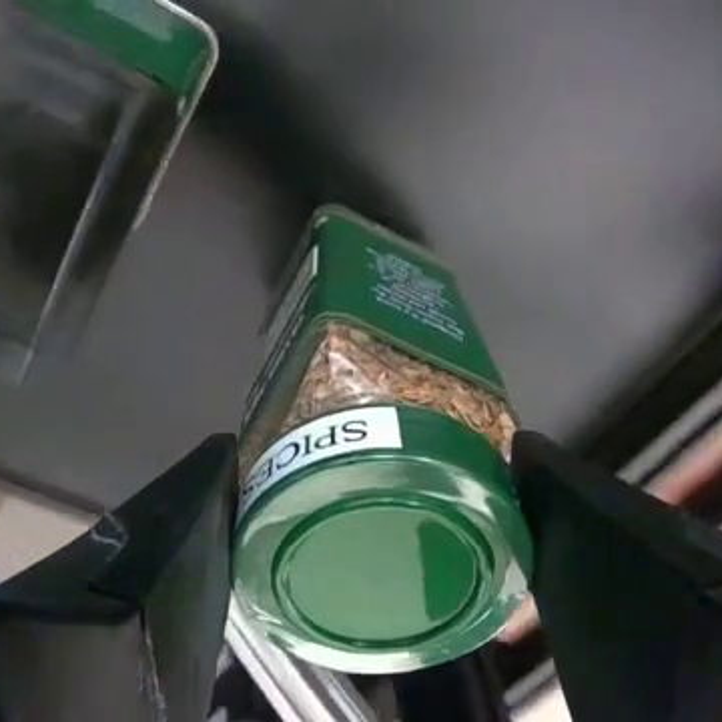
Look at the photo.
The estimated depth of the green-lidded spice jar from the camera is 87 mm.
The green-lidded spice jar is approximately 44 mm in width.
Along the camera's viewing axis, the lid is 92 mm out.
